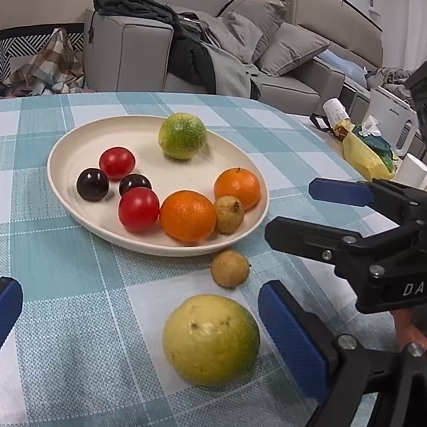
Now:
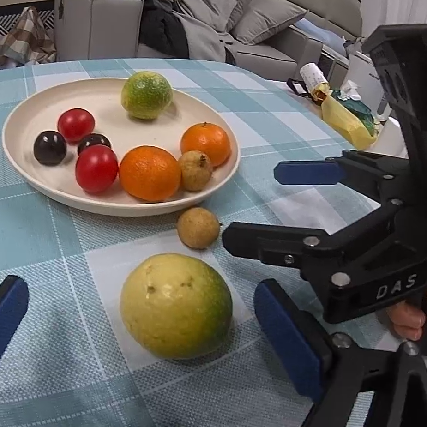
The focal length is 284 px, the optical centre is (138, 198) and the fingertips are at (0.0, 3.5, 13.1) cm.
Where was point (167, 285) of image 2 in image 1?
[208, 323]
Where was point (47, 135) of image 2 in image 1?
[91, 173]
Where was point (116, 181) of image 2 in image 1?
[156, 222]
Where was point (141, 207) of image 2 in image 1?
[180, 249]
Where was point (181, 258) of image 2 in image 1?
[219, 300]
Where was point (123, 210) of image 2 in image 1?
[163, 251]
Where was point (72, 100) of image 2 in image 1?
[112, 137]
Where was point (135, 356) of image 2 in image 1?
[170, 382]
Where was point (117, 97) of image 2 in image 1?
[154, 135]
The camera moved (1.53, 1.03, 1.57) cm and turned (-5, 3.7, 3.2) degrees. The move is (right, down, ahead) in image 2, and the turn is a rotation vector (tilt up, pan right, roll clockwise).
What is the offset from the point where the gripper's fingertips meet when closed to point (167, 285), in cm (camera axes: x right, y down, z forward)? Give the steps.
Match in image 1: (208, 323)
Lens distortion: too large to triangulate
Depth by eye ≈ 10.5 cm
Right of the camera = (x - centre x) * depth / focal length = (167 - 138) * 10.5 / 284 = 1.1 cm
Down from the camera = (y - centre y) * depth / focal length = (285 - 198) * 10.5 / 284 = 3.2 cm
From the fingertips = (right, down, depth) - fingertips = (1.1, 3.2, 10.5) - (0.0, 3.5, 13.1) = (1.1, -0.3, -2.6) cm
Between the fingers? yes
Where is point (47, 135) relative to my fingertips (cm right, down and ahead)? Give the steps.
Match in image 1: (91, 173)
Lens distortion: too large to triangulate
Depth by eye ≈ 20.0 cm
Right of the camera ≈ -6.8 cm
Down from the camera ≈ -4.6 cm
From the fingertips = (right, down, depth) - fingertips = (-6.8, -4.6, 20.0) - (0.0, 3.5, 13.1) = (-6.8, -8.1, 6.9) cm
Between the fingers? no
